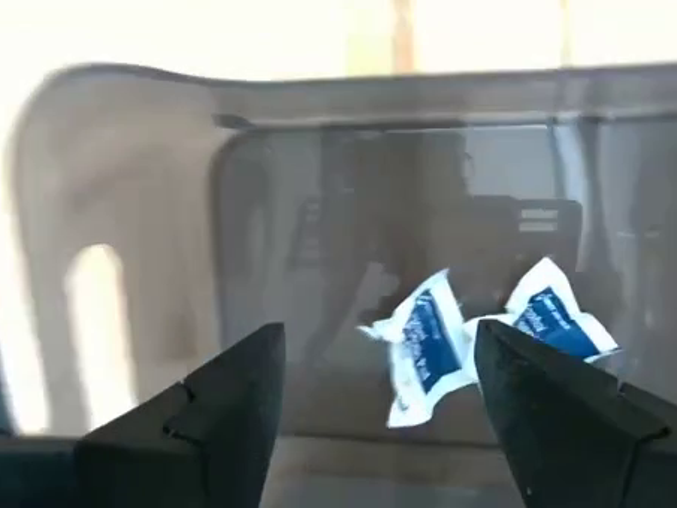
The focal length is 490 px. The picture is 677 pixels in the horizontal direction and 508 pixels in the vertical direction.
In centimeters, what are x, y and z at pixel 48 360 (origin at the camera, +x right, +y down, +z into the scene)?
(-12.2, 4.5, 20.0)

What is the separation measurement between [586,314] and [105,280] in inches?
6.90

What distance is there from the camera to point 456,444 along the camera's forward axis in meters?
0.180

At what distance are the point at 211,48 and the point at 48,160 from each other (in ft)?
0.255

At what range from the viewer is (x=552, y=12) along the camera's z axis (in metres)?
0.149

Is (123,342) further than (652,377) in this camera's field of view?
Yes

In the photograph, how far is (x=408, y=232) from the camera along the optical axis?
6.63 inches

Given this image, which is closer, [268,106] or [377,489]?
[268,106]

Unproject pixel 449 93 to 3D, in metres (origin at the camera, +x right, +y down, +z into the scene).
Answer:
(0.036, -0.052, 0.158)

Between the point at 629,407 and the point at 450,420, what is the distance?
0.121m

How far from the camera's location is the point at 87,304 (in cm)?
19.2

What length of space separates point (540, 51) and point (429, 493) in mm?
162

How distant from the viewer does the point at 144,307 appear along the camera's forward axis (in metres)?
0.189

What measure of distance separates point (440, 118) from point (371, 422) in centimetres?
11.3

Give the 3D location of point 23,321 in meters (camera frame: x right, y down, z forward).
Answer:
(-0.132, 0.028, 0.198)

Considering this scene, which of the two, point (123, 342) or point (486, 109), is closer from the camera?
point (486, 109)

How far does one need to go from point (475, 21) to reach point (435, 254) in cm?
7.6

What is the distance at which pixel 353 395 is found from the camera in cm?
18.3

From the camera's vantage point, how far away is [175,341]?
189mm

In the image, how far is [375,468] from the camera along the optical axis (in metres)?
0.186

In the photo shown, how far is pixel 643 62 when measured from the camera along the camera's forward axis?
0.148m
